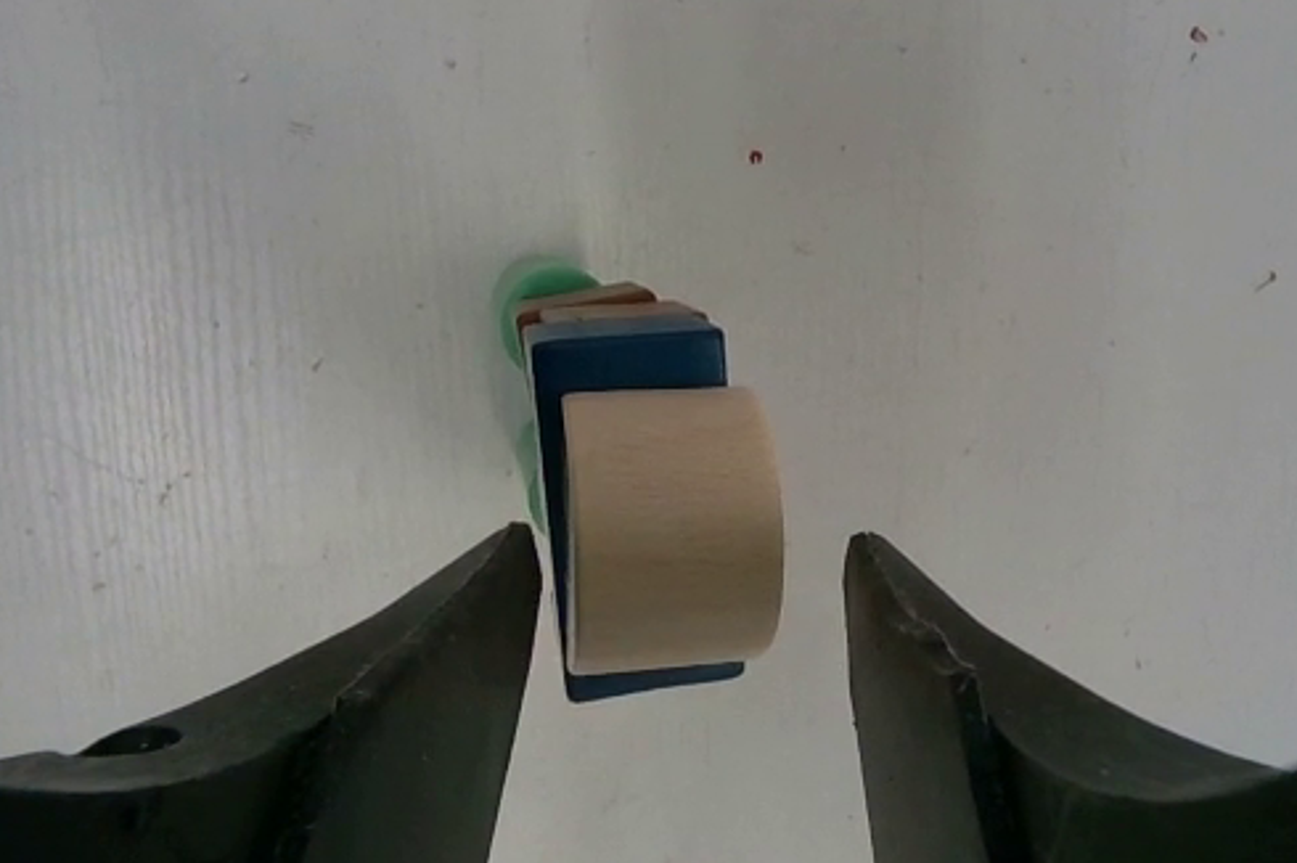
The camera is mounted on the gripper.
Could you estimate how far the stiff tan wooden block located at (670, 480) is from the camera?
About 0.144 metres
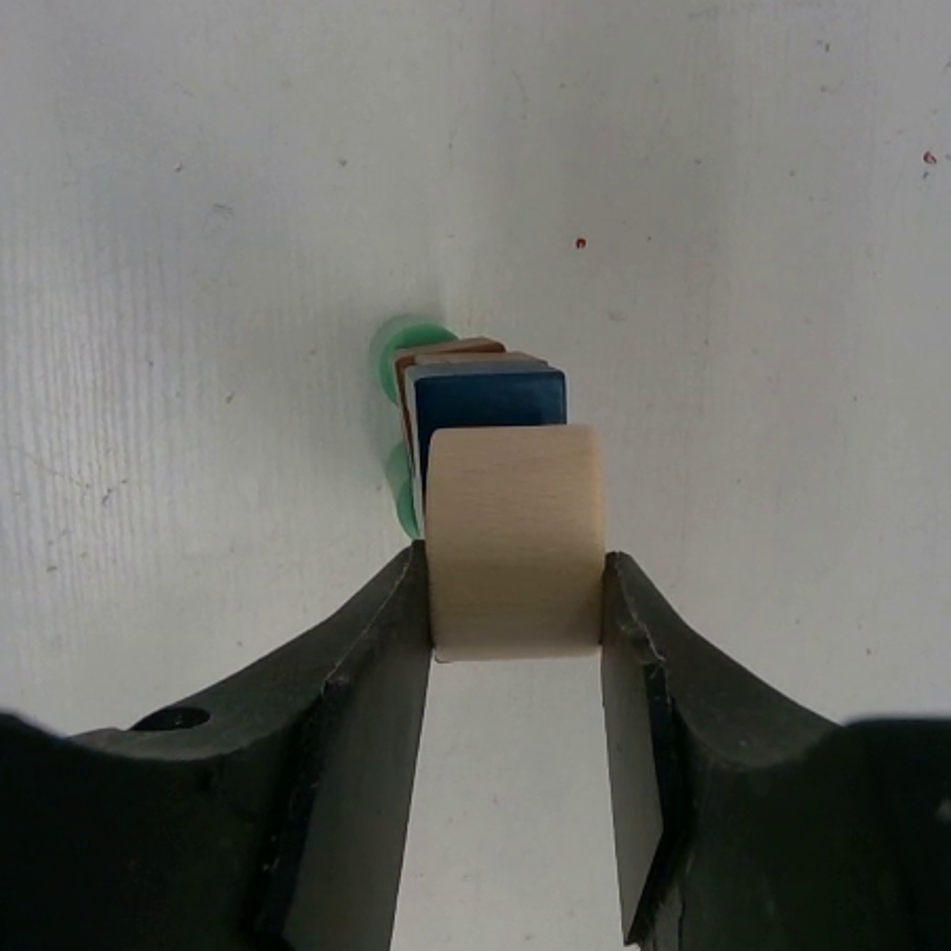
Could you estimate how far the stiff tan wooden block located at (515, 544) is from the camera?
About 0.135 metres
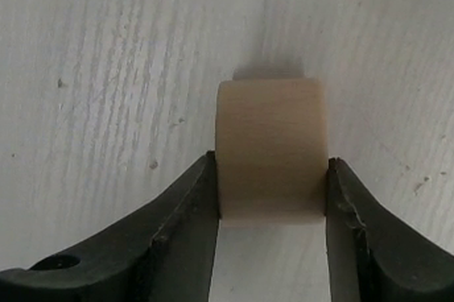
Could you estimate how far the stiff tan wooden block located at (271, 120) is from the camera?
About 0.137 metres
